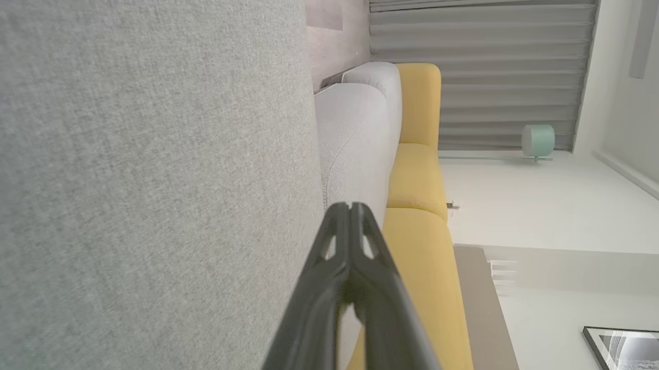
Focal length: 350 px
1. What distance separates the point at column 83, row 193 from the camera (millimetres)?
120 millimetres
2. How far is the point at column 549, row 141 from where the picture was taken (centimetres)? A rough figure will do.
293 centimetres
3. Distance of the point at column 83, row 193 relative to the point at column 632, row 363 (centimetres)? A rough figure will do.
207 centimetres
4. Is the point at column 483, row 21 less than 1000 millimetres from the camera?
no
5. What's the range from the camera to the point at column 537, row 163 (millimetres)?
3198 millimetres
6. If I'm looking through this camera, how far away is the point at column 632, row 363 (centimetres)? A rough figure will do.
143 centimetres
